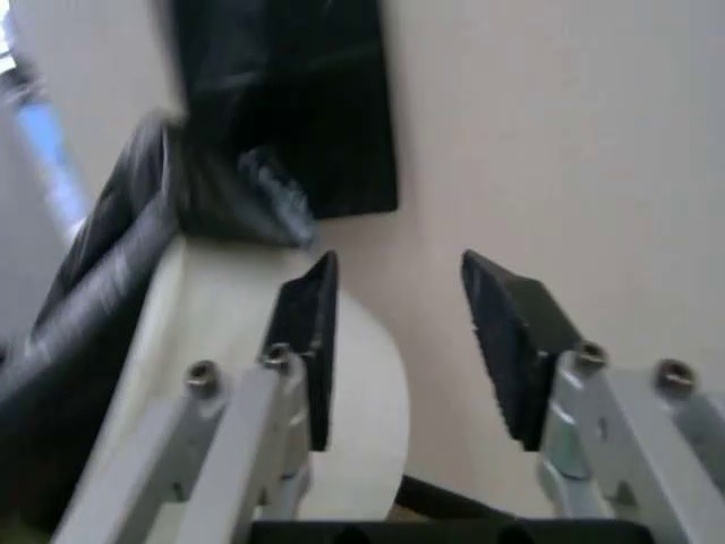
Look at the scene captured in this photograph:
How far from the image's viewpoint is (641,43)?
9.78 inches

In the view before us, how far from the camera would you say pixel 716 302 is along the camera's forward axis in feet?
0.930

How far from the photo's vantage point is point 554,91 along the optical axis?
28.4 cm

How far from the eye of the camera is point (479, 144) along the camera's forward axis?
329 mm

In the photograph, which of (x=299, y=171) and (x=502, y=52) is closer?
(x=502, y=52)

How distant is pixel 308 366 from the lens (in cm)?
9.1

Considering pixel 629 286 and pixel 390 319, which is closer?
pixel 629 286

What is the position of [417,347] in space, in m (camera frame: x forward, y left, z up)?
(0.465, -0.075, -0.069)

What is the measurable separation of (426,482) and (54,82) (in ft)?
2.697

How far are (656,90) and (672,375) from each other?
254mm

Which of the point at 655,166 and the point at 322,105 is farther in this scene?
the point at 322,105

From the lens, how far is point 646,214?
28.5 cm

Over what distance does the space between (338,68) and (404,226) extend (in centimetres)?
14.1

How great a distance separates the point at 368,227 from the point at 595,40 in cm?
24.9

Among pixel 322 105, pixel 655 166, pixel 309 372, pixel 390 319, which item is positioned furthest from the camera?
pixel 390 319

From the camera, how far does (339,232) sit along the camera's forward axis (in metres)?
0.461

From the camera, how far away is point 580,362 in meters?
0.084

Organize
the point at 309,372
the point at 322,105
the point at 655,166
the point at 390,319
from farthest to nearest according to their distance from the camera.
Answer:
the point at 390,319, the point at 322,105, the point at 655,166, the point at 309,372

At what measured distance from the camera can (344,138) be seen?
14.10 inches

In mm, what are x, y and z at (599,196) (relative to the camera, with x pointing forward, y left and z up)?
(296, -197, 47)

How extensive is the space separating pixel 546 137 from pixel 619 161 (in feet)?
0.177

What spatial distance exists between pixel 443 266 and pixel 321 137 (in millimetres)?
164

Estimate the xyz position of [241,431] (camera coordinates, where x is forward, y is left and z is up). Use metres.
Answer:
(0.070, 0.022, -0.022)
